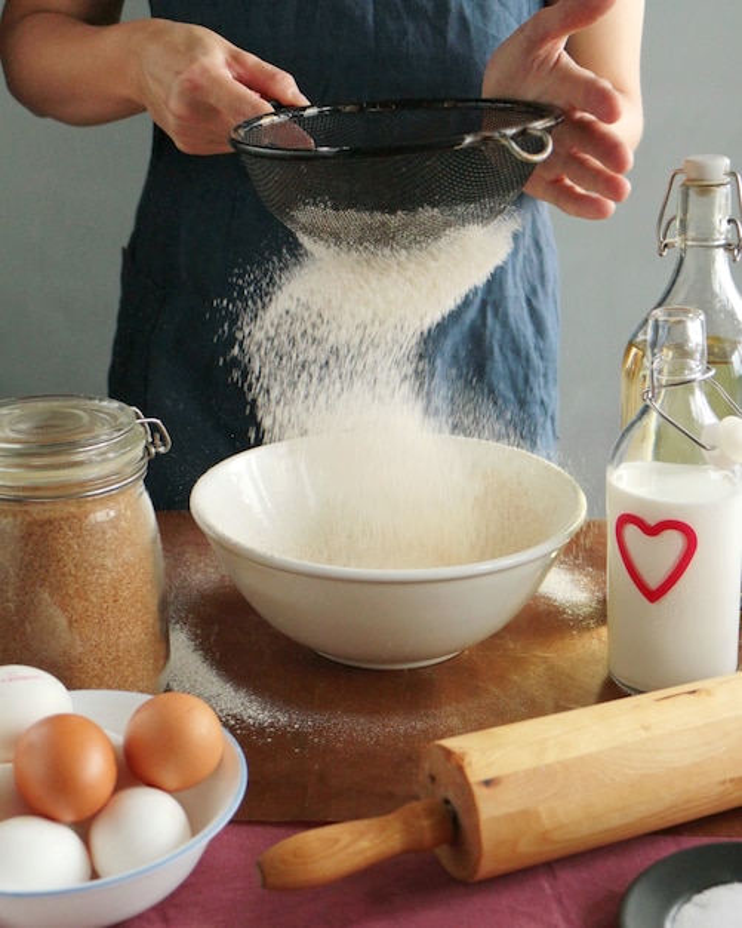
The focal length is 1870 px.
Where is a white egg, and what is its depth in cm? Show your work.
Position in the image: (136, 829)
Endpoints: (91, 856), (181, 805)
Size in the image = sqrt((181 - 91)**2 + (856 - 805)**2) = 103 px
Physical size ~ 4.7 cm
Depth = focal length * physical size / size in the image = 1870 * 4.7 / 103 = 85.3 cm
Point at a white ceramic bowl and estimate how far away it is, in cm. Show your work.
Position in the image: (387, 540)
Endpoints: (203, 531), (567, 540)
Size in the image = sqrt((567 - 203)**2 + (540 - 531)**2) = 364 px
Physical size ~ 22.4 cm
Depth = focal length * physical size / size in the image = 1870 * 22.4 / 364 = 115.1 cm
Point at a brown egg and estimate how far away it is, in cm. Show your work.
Position in the image: (65, 767)
Endpoints: (48, 716), (82, 820)
Size in the image = sqrt((82 - 48)**2 + (820 - 716)**2) = 109 px
Physical size ~ 5.0 cm
Depth = focal length * physical size / size in the image = 1870 * 5.0 / 109 = 85.8 cm
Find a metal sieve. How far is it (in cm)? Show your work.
Position in the image: (394, 165)
Endpoints: (252, 177), (548, 153)
Size in the image = sqrt((548 - 252)**2 + (177 - 153)**2) = 297 px
Physical size ~ 18.3 cm
Depth = focal length * physical size / size in the image = 1870 * 18.3 / 297 = 115.2 cm
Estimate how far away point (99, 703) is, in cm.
95.9
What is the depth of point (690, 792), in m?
0.909
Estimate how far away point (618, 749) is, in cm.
90.1
